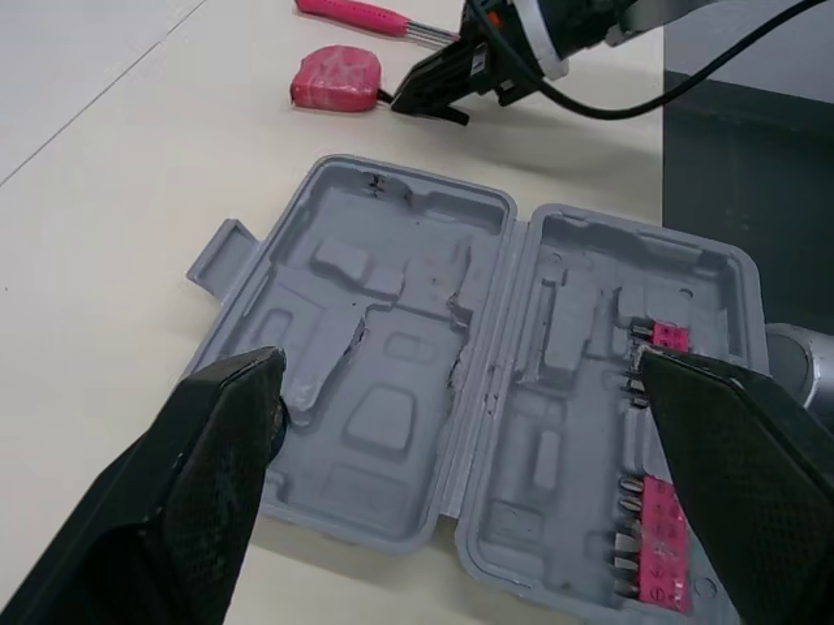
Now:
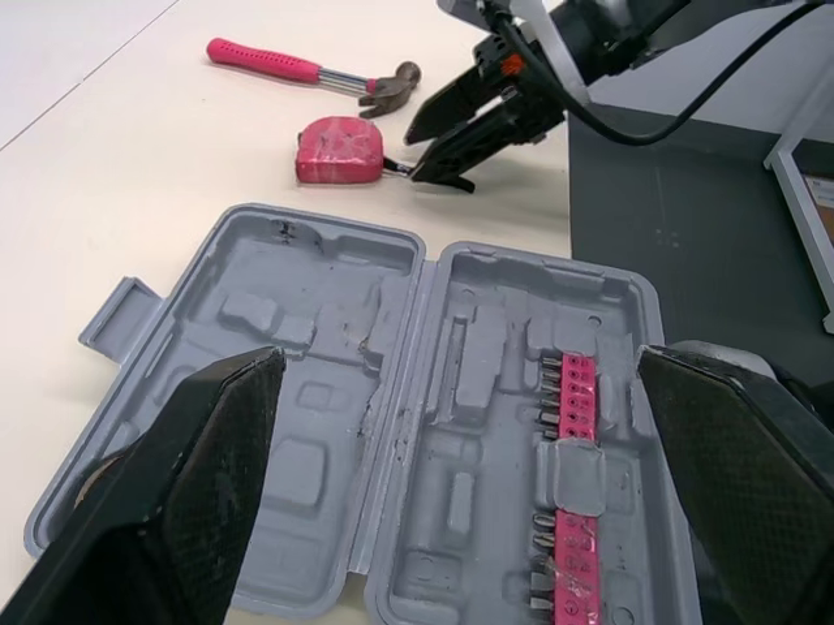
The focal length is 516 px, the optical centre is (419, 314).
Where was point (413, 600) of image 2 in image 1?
[502, 547]
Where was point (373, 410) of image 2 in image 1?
[463, 364]
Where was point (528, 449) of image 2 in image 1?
[614, 415]
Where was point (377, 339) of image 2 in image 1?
[466, 295]
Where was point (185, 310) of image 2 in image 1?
[279, 255]
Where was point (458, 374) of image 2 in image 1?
[546, 335]
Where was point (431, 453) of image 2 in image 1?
[517, 411]
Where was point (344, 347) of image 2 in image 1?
[432, 301]
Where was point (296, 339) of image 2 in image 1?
[386, 290]
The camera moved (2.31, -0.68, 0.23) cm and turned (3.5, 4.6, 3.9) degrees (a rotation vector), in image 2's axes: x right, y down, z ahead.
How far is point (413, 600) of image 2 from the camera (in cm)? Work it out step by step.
Match in image 1: (502, 547)
Lens distortion: small
Corrected for the turn = (502, 547) rotated by (-3.5, -4.6, -3.9) degrees = (479, 578)
Disparity in x = 479 − 413 = 66 px
Pixels from centre = 479 − 419 = 60 px
Depth = (focal length × move right − pixels from centre × move ahead) / disparity = (516 × 2.31 − 60 × 0.23) / 66 = (1191.96 − 13.8) / 66 = 1178.16 / 66 = 17.9 cm
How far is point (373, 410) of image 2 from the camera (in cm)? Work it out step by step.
Match in image 1: (463, 364)
Lens distortion: small
Corrected for the turn = (463, 364) rotated by (-3.5, -4.6, -3.9) degrees = (426, 394)
Disparity in x = 426 − 373 = 53 px
Pixels from centre = 426 − 419 = 7 px
Depth = (focal length × move right − pixels from centre × move ahead) / disparity = (516 × 2.31 − 7 × 0.23) / 53 = (1191.96 − 1.61) / 53 = 1190.35 / 53 = 22.5 cm
